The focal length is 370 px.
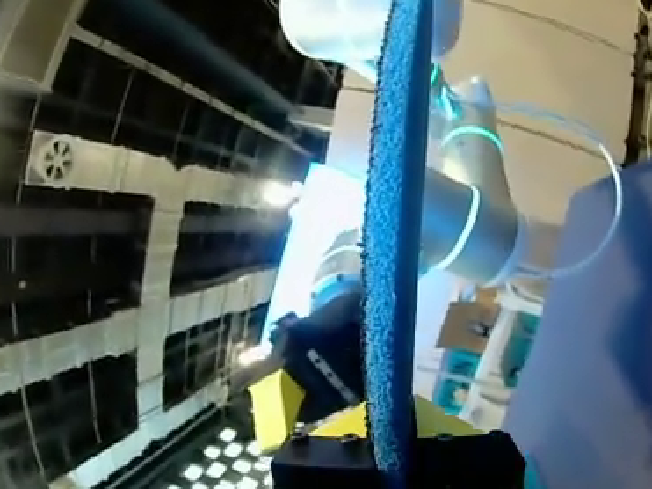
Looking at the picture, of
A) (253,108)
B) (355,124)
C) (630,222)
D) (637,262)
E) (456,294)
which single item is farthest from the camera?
(253,108)

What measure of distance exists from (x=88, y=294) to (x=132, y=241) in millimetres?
1122

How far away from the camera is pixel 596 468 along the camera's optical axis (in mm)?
360

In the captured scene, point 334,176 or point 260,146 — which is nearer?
point 334,176

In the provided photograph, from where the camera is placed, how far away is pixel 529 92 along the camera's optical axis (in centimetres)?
183.5

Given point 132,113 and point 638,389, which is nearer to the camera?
point 638,389

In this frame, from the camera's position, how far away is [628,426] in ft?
1.08

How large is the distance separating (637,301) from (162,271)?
6.56 metres

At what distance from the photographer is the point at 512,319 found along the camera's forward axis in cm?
168.5

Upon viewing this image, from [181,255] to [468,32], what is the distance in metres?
5.82

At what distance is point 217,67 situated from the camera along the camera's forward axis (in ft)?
18.54

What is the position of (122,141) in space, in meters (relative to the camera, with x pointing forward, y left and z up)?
(4.873, 3.145, 1.522)

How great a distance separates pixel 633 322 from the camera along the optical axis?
0.41m

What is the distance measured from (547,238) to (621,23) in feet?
5.41

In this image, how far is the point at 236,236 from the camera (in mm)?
7339

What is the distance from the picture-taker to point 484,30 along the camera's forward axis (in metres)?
1.87

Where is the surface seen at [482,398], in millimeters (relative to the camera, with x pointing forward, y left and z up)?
(1748, -814, -836)
